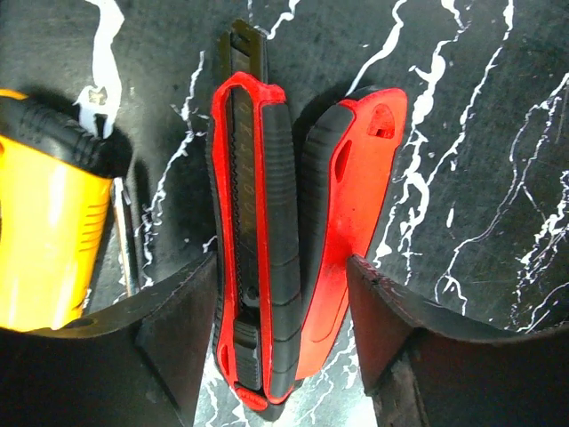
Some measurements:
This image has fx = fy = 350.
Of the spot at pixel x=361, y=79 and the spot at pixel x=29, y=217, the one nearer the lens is the spot at pixel x=29, y=217.
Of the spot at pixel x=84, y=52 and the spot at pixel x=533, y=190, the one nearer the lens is the spot at pixel x=84, y=52.
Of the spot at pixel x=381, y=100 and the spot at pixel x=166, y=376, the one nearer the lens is the spot at pixel x=166, y=376.
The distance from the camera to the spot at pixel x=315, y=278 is 137 mm.
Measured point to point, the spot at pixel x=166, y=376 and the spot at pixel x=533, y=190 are 200 mm apart.
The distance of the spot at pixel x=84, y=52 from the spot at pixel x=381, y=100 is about 104 mm.
